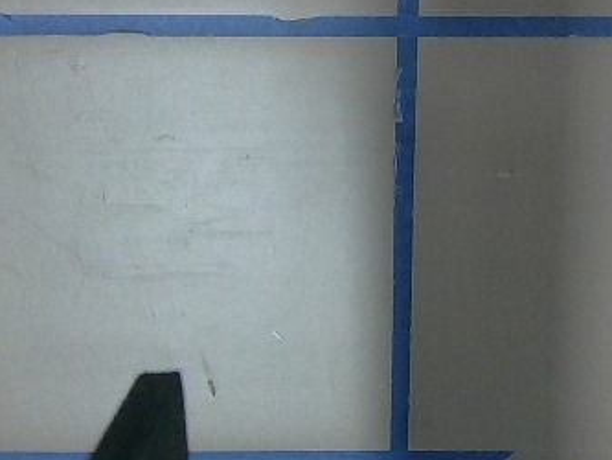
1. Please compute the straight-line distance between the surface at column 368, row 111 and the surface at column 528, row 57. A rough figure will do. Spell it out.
Eight centimetres
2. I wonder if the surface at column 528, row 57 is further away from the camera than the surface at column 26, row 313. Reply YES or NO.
NO
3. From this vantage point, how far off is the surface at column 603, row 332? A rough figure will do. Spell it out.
Forty-five centimetres
